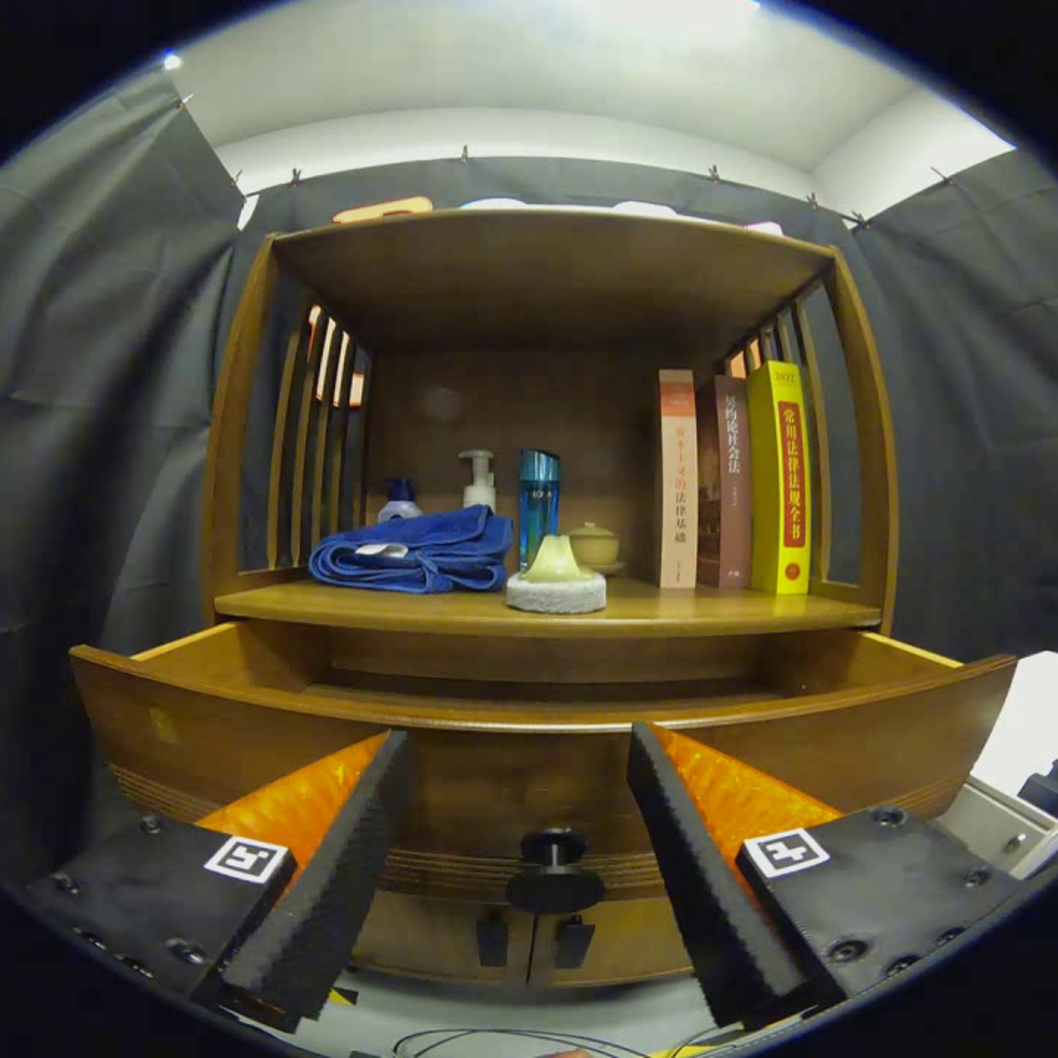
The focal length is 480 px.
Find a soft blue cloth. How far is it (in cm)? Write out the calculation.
Location: (459, 541)
Endpoints: (310, 557), (508, 546)
Size in the image = sqrt((508 - 310)**2 + (557 - 546)**2) = 198 px
Physical size ~ 22.2 cm
Depth = focal length * physical size / size in the image = 480 * 22.2 / 198 = 53.8 cm
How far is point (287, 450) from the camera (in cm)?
50.8
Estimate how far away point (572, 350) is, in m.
0.744
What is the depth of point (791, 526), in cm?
47.8
